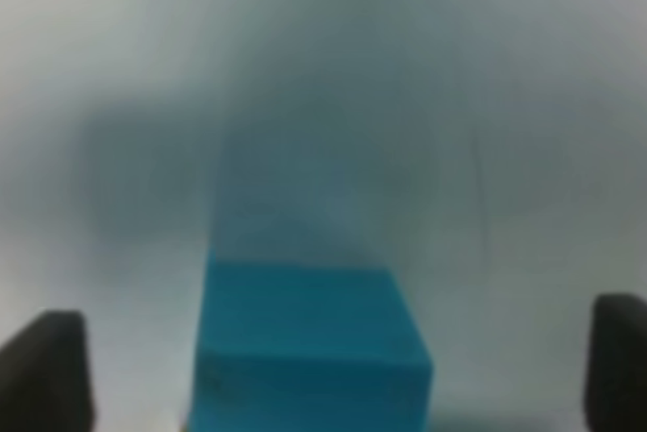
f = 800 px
> Tell me the gap between the fingertips and the blue cube. Answer in centimetres.
About 0.7 centimetres.
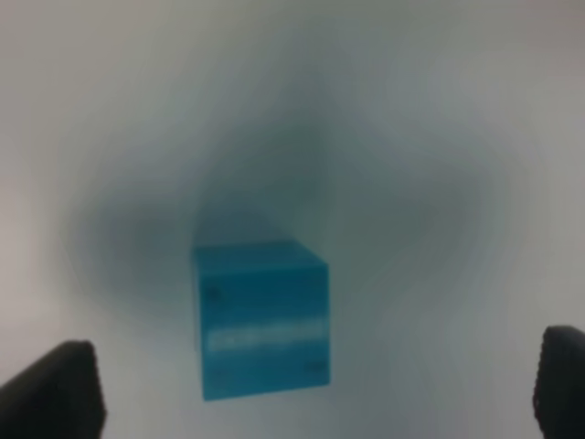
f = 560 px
> Tell me the gap between the fingertips and the cube. Answer in centimetres.
About 3.9 centimetres.
